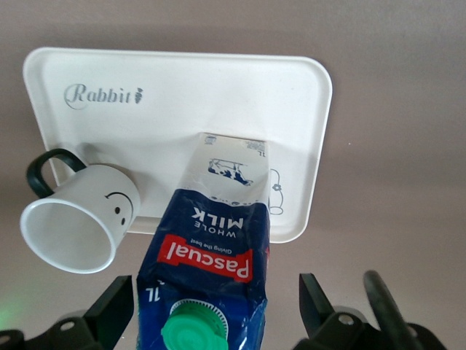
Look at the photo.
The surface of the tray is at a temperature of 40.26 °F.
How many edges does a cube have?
12 edges

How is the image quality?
The lighting is a bit dim and the picture is slightly soft, but the main things are easy to make out.

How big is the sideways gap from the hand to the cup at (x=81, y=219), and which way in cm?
Left 16 centimeters.

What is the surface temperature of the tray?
The tray's surface is at 40.26 °F.

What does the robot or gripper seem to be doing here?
It seems to be handling the milk carton, perhaps to pour milk into the mug, though a single photo can't confirm that.

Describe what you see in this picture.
A white mug with a dark handle and a blue and white Pascual whole milk carton with a green cap are by a white tray marked "Rabbit", with black gripper fingers at the bottom edge.

